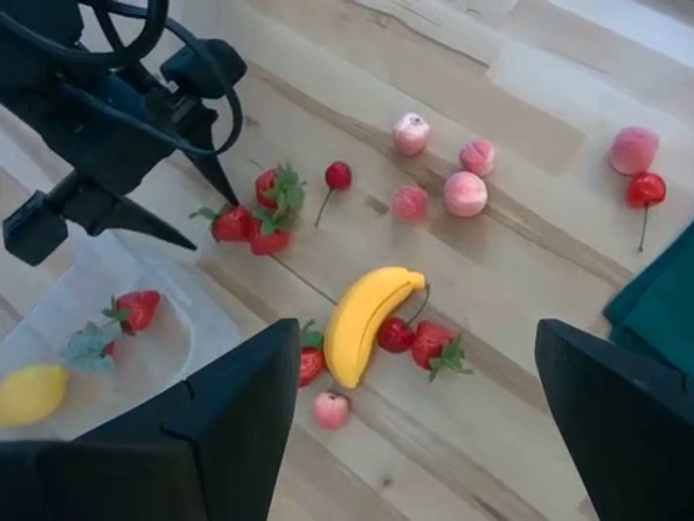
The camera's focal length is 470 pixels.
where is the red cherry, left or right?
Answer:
right
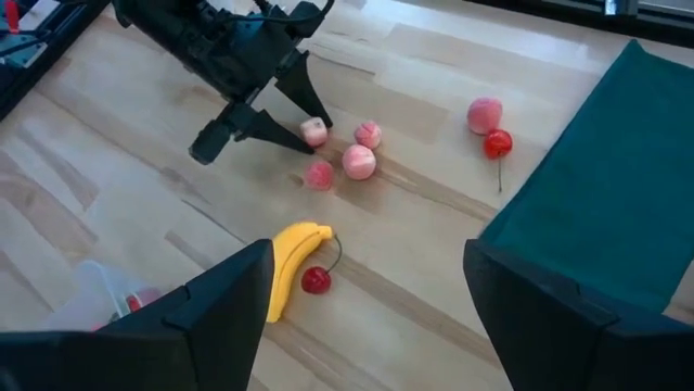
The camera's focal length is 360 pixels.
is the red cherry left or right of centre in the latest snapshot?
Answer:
right
